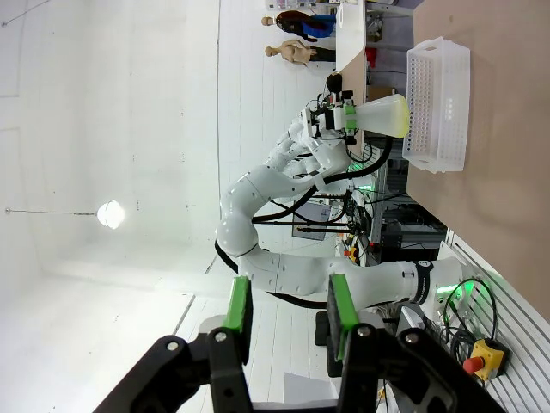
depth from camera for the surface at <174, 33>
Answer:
367.3 cm or so.
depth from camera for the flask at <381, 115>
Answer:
66.2 cm or so.
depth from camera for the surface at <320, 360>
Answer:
271.6 cm or so.
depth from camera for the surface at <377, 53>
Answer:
339.6 cm or so.
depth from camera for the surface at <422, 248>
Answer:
218.7 cm or so.
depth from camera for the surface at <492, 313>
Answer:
60.6 cm or so.
